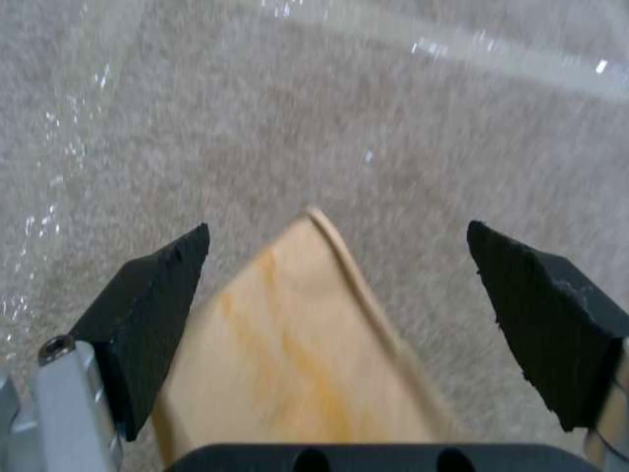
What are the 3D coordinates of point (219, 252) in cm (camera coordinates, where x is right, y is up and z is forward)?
(-5.7, -0.7, 19.0)

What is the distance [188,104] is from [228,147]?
39mm

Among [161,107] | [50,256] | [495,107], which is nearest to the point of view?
[50,256]

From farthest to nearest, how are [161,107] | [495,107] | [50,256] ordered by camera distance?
[495,107] → [161,107] → [50,256]

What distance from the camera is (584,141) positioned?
291 millimetres

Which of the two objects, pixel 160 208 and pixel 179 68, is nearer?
pixel 160 208

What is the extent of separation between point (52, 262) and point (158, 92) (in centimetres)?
10.5

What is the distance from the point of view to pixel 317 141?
0.763 ft

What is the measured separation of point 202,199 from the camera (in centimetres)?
20.0

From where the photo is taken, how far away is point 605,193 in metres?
0.27

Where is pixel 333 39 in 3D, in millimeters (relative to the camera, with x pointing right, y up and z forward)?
(16, 128, 276)

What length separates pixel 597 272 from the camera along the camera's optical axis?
0.24 meters

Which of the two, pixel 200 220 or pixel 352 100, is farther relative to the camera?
pixel 352 100

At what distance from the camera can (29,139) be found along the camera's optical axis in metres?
0.19

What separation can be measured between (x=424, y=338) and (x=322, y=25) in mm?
212

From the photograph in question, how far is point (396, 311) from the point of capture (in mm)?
199

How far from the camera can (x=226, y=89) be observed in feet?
0.77

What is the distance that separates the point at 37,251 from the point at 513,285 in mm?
224

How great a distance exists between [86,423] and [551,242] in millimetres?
288

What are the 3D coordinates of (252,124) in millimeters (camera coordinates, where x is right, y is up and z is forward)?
(-44, 60, 227)

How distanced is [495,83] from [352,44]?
13.8cm

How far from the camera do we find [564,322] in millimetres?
79

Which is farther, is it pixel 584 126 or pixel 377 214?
pixel 584 126
